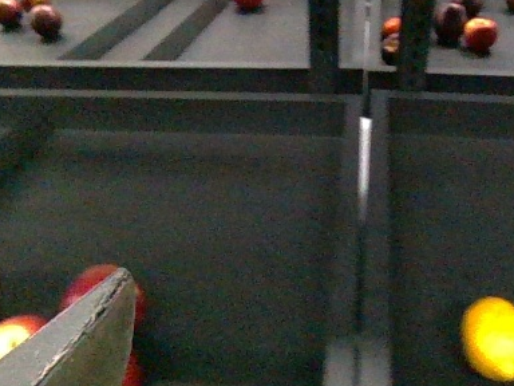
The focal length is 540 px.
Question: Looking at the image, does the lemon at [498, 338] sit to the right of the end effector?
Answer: Yep

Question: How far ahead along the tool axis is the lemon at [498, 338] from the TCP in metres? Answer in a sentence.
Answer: I'd say 0.270 m.

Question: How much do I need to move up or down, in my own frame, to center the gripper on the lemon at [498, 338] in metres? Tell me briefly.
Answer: 0.305 m down relative to the gripper axis.

